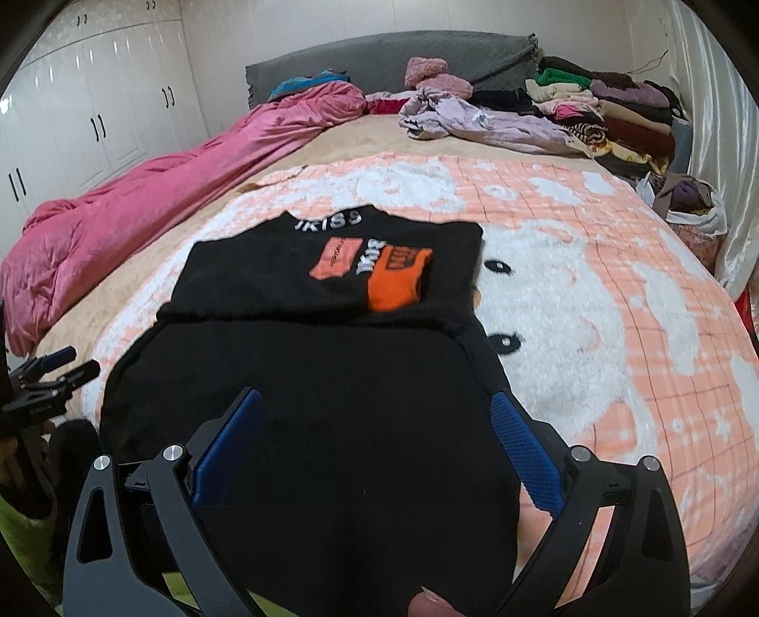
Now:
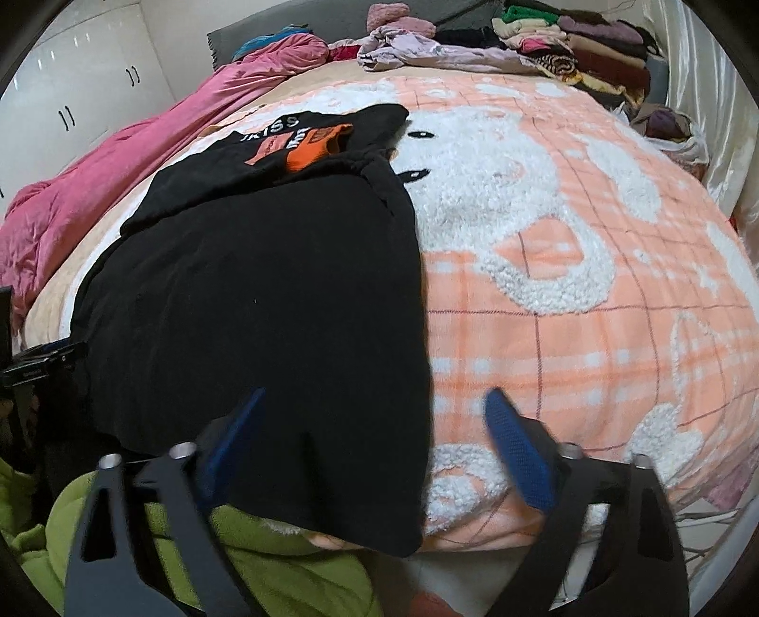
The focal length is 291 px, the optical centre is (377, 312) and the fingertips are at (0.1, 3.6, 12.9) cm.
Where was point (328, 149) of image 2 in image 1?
[417, 293]
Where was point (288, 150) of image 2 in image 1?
[365, 276]
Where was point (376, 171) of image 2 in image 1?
[474, 342]
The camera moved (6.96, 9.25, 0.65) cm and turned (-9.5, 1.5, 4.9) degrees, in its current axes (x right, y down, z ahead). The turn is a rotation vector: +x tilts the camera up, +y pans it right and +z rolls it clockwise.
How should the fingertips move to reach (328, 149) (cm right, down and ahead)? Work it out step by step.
In image 1: (417, 293)
Lens distortion: too large to triangulate
Depth ≈ 24.8 cm
Right of the camera ≈ -4.7 cm
Down from the camera ≈ -15.8 cm
From the fingertips = (right, down, depth) − fingertips = (-4.7, -15.8, 24.8) − (0.1, 3.6, 12.9) = (-4.8, -19.4, 11.9) cm
Between the fingers? no
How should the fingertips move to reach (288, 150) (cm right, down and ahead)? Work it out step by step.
In image 1: (365, 276)
Lens distortion: too large to triangulate
Depth ≈ 25.9 cm
Right of the camera ≈ -9.3 cm
Down from the camera ≈ -16.8 cm
From the fingertips = (right, down, depth) − fingertips = (-9.3, -16.8, 25.9) − (0.1, 3.6, 12.9) = (-9.4, -20.4, 13.0) cm
Between the fingers? no
